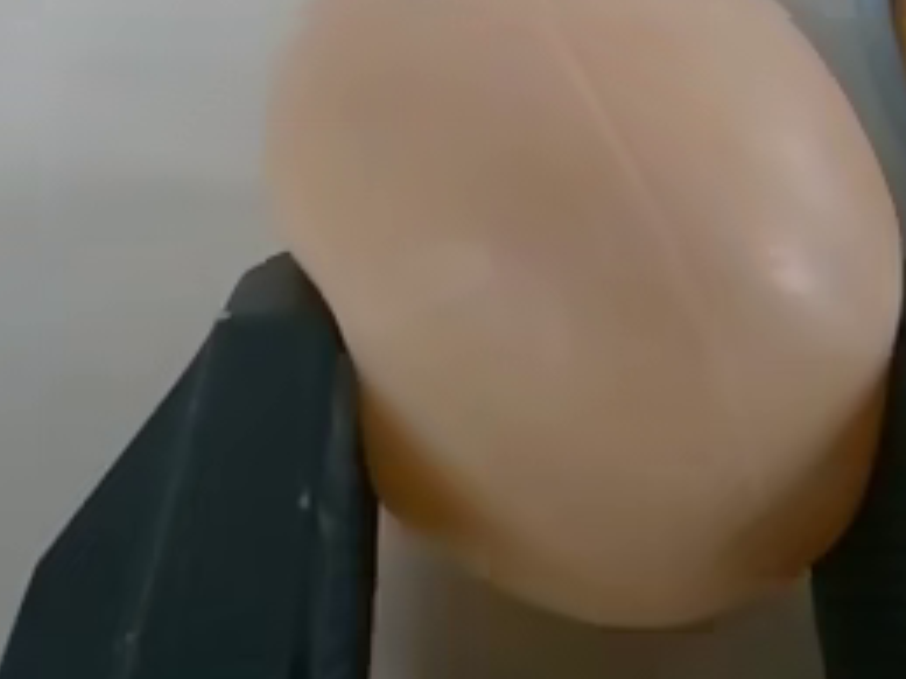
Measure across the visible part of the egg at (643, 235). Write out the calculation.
Physical span ≈ 3.3 cm
Edges: (349, 346), (870, 151)
Span in the image = √((870 − 349)² + (346 − 151)²) = 556 px
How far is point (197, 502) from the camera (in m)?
0.067
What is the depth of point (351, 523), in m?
0.075
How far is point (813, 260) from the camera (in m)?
0.076
